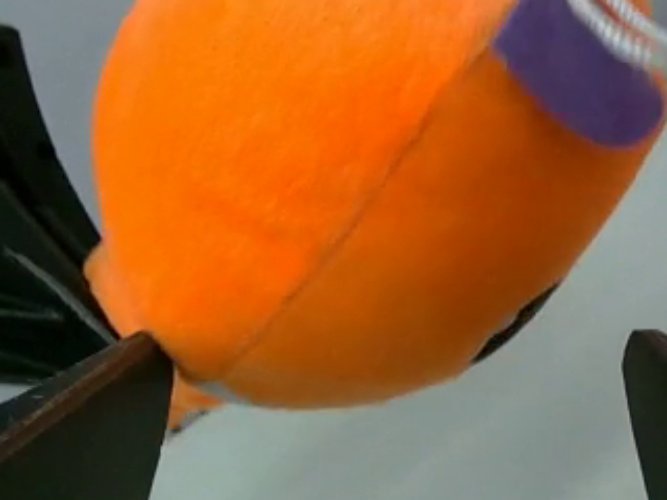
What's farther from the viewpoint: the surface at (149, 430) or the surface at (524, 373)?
The surface at (524, 373), it's more distant.
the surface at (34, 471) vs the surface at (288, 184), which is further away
The surface at (288, 184) is more distant.
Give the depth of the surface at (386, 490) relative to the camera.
558 mm, roughly.
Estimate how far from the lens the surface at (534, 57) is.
About 114 mm from the camera.
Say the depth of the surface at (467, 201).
The surface at (467, 201) sits about 119 mm away.
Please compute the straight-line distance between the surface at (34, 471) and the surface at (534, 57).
~84 mm
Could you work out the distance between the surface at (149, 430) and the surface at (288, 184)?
It comes to 48 mm.
